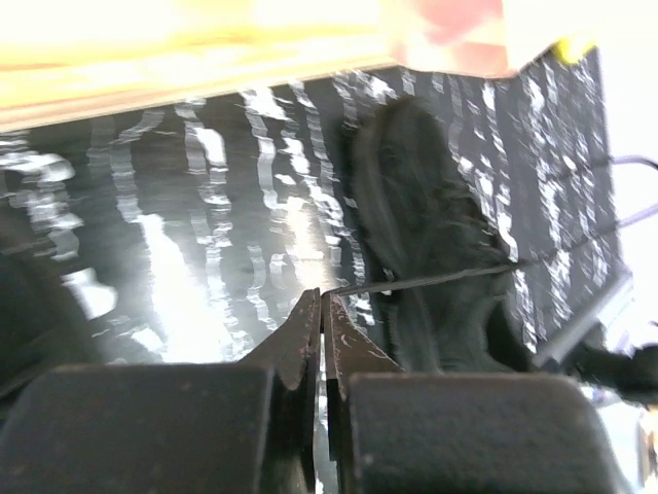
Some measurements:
What is the distance between the camera and point (71,32)? In cm, please. Tell me briefly.
Answer: Estimated at 22.6 cm.
Is point (600,333) at less than 30 cm from the camera?
Answer: no
What's the distance to point (125,89) from the camera position? In cm, please. Tell me briefly.
Answer: Roughly 20.8 cm from the viewpoint.
Who is nearer to the camera, point (323,72) or point (100,57)? Tell me briefly.
Answer: Point (100,57) is the nearer one.
Next: point (464,224) or point (62,117), which is closer to the camera? Tell me briefly.
Answer: Point (62,117) is in front.
Calculate the distance from point (125,89) to point (100,57). In cm, please. Tell me briefly.
Answer: approx 2.4 cm
